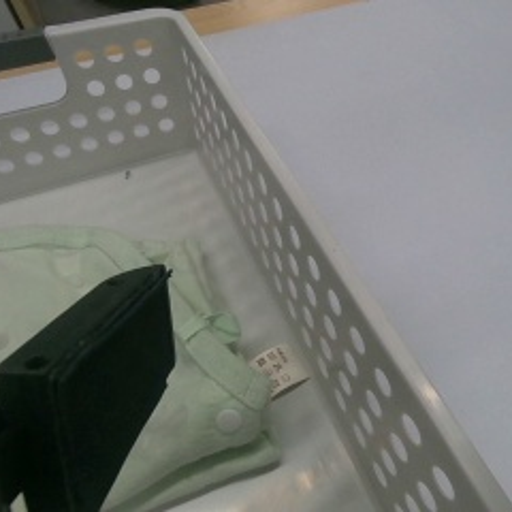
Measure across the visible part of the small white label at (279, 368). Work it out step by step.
Physical span ≈ 2.0 cm
Edge pixels: (269, 351), (292, 389)
Span in the image = √((292 − 269)² + (389 − 351)²) = 44 px
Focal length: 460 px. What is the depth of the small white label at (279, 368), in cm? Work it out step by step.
Depth = focal length × physical span / span in the image = 460 × 2.0 / 44 = 20.9 cm
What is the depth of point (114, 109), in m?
0.255
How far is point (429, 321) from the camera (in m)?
0.225
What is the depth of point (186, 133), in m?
0.282
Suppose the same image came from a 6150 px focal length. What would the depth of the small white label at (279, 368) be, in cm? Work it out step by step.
Depth = focal length × physical span / span in the image = 6150 × 2.0 / 44 = 279.5 cm
